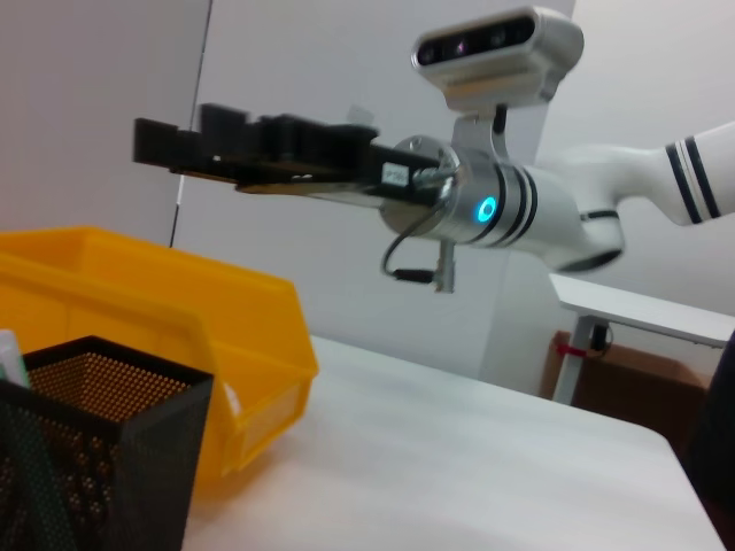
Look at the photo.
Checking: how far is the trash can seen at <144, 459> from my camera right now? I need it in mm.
Its depth is about 292 millimetres.
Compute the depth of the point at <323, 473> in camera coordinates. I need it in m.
Around 0.499 metres.
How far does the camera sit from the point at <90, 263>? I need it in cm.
Close to 55.7 centimetres.
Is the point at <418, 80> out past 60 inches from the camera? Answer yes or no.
No.
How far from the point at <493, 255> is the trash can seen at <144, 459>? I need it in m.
It comes to 0.577 metres.
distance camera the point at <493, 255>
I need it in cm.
Roughly 80.5 centimetres.
